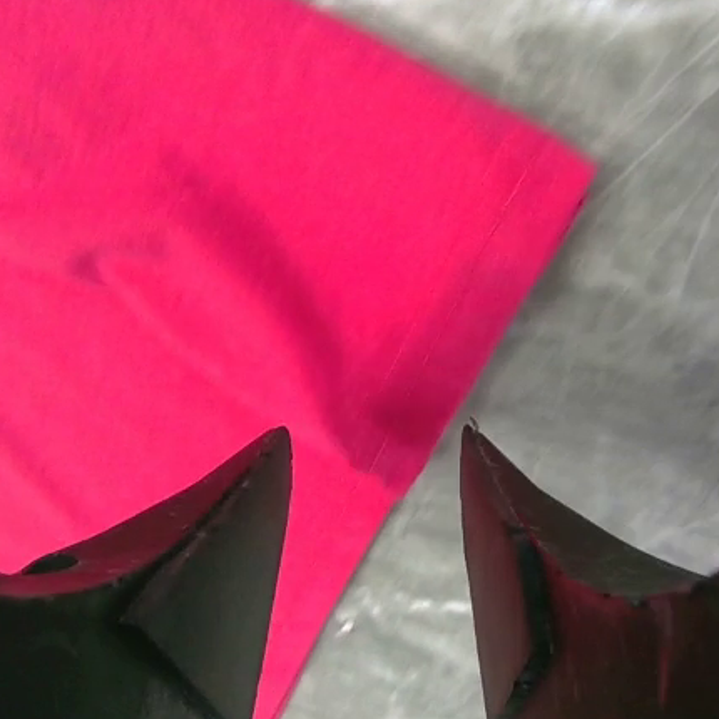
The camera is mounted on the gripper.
**Is the pink fabric at (x=169, y=219) inside 52 mm of the manipulator's finger tips? Reply YES or NO.**
NO

